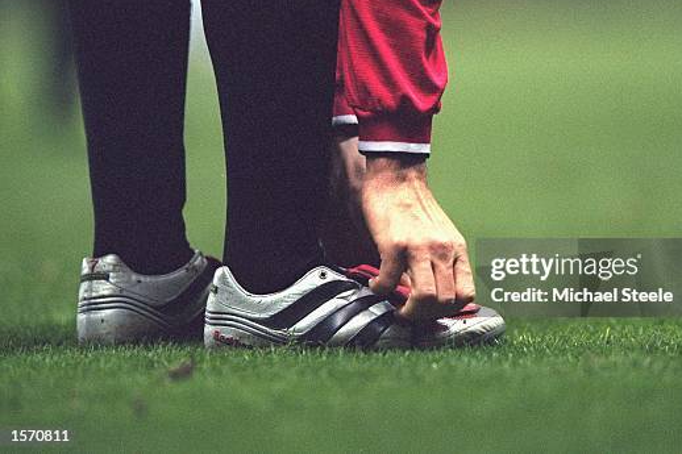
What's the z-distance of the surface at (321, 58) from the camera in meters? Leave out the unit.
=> 2.11
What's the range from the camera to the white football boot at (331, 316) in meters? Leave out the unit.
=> 2.12
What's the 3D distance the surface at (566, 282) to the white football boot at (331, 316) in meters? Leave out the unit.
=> 0.53
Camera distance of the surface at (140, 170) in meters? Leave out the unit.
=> 2.27
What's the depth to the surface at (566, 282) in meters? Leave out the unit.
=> 2.57
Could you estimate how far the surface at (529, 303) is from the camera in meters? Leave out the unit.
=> 2.56
